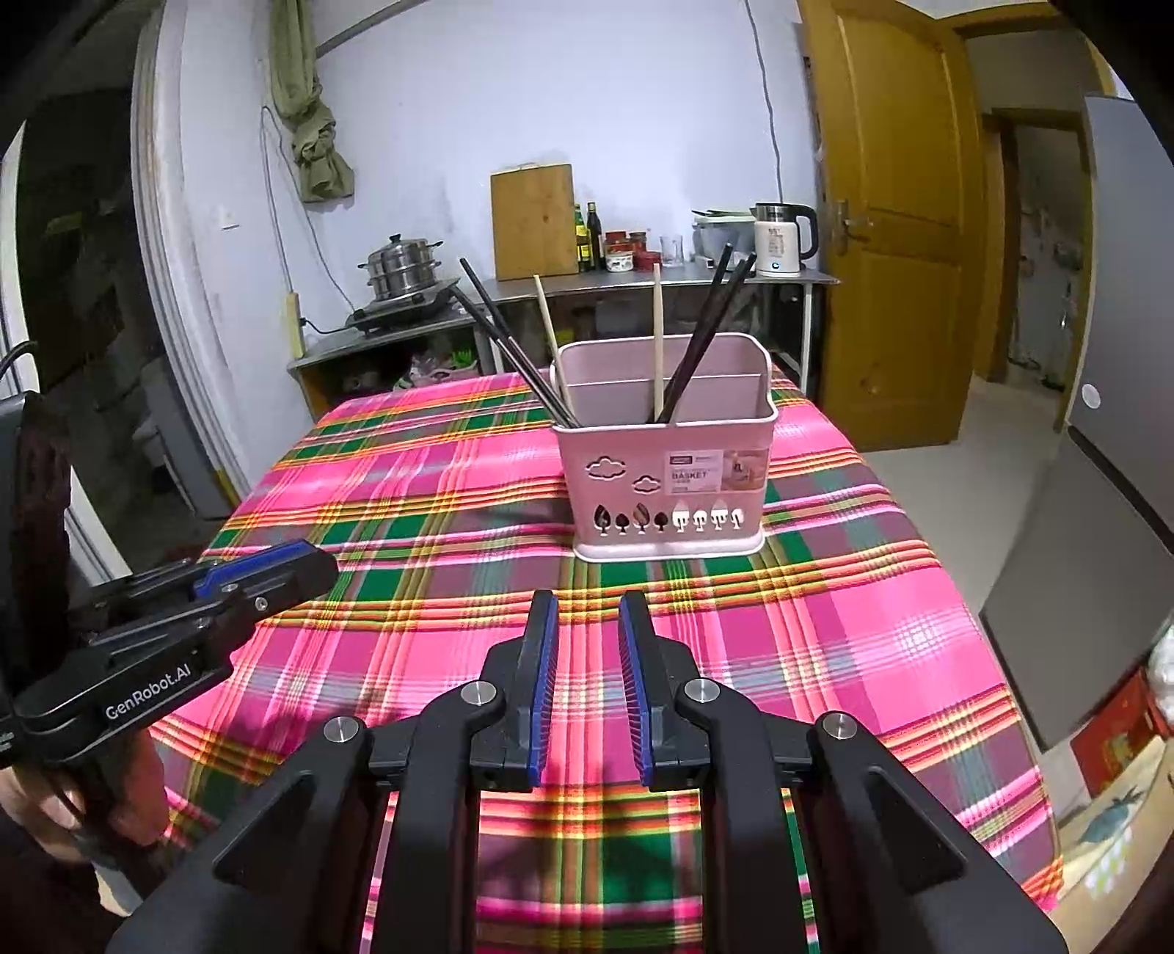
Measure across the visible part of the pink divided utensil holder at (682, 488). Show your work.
Real span: about 13.8 cm
Opposite edges: (560, 452), (770, 442)
Span in the image = sqrt((770 - 560)^2 + (452 - 442)^2) = 210 px
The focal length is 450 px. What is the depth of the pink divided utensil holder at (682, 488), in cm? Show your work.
Depth = focal length * real span / span in the image = 450 * 13.8 / 210 = 29.6 cm
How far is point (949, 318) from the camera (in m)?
1.26
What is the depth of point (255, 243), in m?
1.03
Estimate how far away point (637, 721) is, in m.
0.08
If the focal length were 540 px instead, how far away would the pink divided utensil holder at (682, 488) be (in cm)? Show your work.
Depth = focal length * real span / span in the image = 540 * 13.8 / 210 = 35.5 cm
